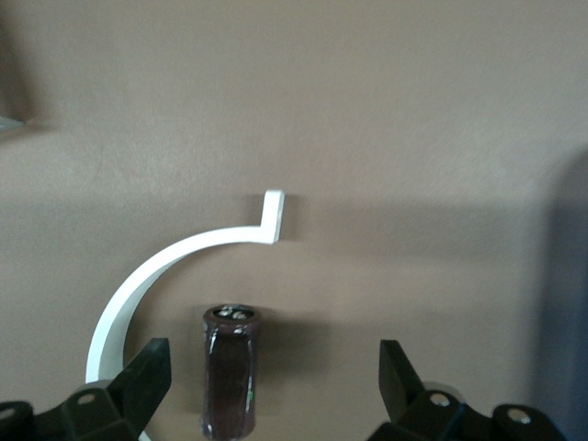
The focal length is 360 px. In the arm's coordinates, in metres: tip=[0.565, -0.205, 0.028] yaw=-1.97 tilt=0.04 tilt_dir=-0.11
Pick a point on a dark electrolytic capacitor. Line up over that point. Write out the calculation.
Dark electrolytic capacitor: at (231, 325)
Spot straight below the gripper: (279, 332)
Error right in the image ≈ -0.022 m
Error up in the image ≈ 0.013 m
Image right, in the arm's axes = (cos(yaw), sin(yaw)) = (cos(-1.97), sin(-1.97)) = (-0.389, -0.921)
Image up, in the arm's axes = (-sin(yaw), cos(yaw)) = (0.921, -0.389)
Move = error right × image right + error up × image up = -0.022 × (-0.389, -0.921) + 0.013 × (0.921, -0.389) = (0.021, 0.015) m
Goal = tip + move = (0.565, -0.205) + (0.021, 0.015) = (0.586, -0.190) m
Distance to move = √(0.021² + 0.015²) = 0.026 m
Lined up before the move (within 0.02 m)? 0.026 ≥ 0.02, so no
